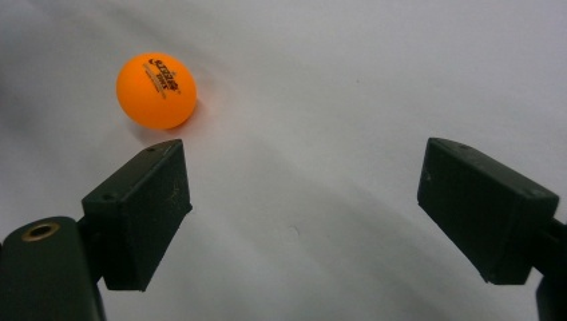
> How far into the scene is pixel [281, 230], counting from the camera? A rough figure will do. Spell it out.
Thirteen centimetres
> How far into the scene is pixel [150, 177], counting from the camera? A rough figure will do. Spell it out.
Eight centimetres
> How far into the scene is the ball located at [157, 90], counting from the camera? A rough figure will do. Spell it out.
Fourteen centimetres
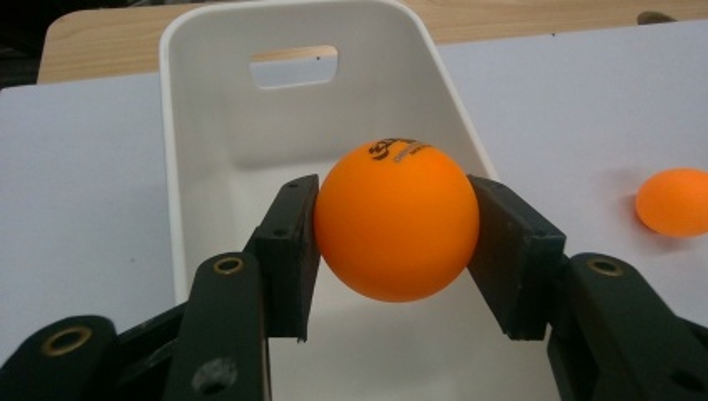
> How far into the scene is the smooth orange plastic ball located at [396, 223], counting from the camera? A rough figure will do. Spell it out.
Eight centimetres
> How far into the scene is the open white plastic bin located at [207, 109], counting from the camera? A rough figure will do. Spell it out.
Seventeen centimetres
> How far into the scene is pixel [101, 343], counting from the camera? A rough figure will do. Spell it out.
Six centimetres
